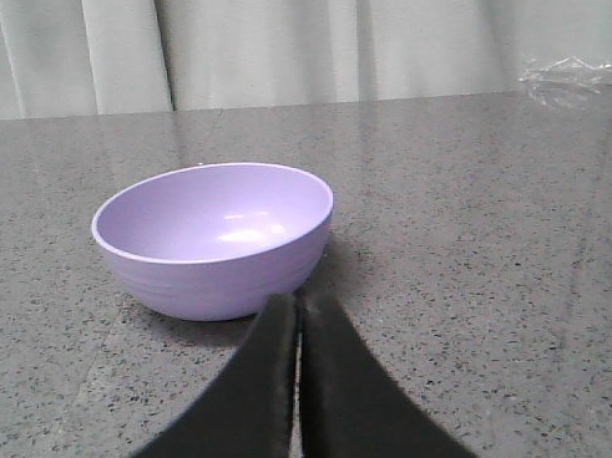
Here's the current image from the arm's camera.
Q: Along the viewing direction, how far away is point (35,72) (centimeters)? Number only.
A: 74.9
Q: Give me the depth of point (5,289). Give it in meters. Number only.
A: 0.390
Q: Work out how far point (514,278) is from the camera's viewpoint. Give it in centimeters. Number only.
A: 36.7
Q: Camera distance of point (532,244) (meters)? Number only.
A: 0.401
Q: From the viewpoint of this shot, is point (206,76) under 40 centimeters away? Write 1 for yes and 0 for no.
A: 0
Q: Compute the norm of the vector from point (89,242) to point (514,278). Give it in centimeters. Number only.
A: 28.6
